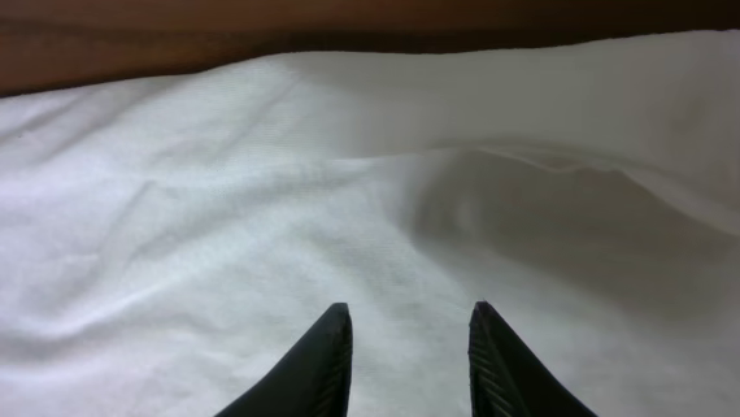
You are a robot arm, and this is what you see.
1. Would a 9 cm advance of the TCP along its approach vector fall short of the white fabric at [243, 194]? Return a boolean.
false
2. Relative to the gripper, how far over to the left or right is the white fabric (cm)? Use a full sentence.
I need to move sideways to line up with the white fabric, and the move is 5.5 cm to the left.
3. How should the TCP move vertically in its camera image, up or down, to point straight at the white fabric? Use a full sentence.
Pointing the TCP at the white fabric means moving it in the image up.
